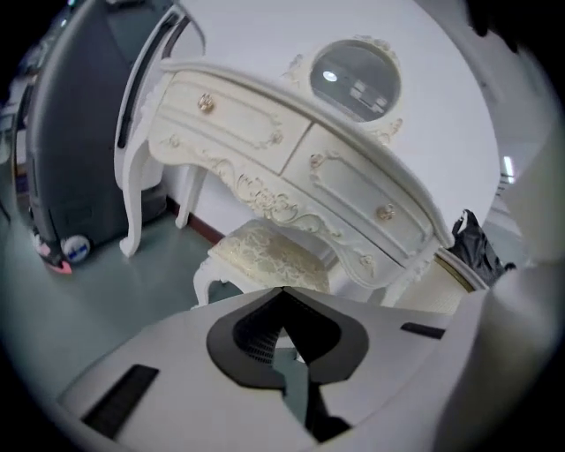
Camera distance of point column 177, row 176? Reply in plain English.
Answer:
Seen from the camera, point column 177, row 176 lies at a depth of 0.680 metres.
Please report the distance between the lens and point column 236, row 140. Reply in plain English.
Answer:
The camera is separated from point column 236, row 140 by 0.226 metres.
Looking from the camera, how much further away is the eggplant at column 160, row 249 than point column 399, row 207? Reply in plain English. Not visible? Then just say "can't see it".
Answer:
can't see it
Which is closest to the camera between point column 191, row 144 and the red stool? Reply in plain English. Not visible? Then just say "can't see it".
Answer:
can't see it
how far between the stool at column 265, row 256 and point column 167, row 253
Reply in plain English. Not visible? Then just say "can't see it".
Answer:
Straight-line distance, the stool at column 265, row 256 to point column 167, row 253: 0.626 metres.
